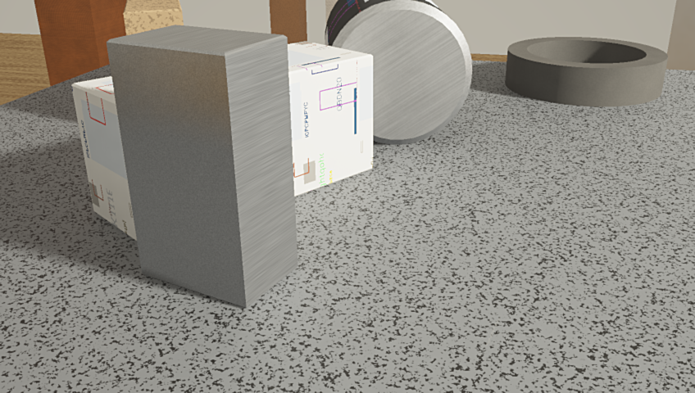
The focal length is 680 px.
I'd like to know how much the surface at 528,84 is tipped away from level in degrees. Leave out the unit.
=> 90
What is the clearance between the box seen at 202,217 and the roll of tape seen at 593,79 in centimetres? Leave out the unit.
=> 25.2
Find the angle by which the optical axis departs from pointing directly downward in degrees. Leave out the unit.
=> 66
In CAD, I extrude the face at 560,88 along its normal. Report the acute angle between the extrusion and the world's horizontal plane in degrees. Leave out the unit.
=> 0
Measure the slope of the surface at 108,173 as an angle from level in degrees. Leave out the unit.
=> 90
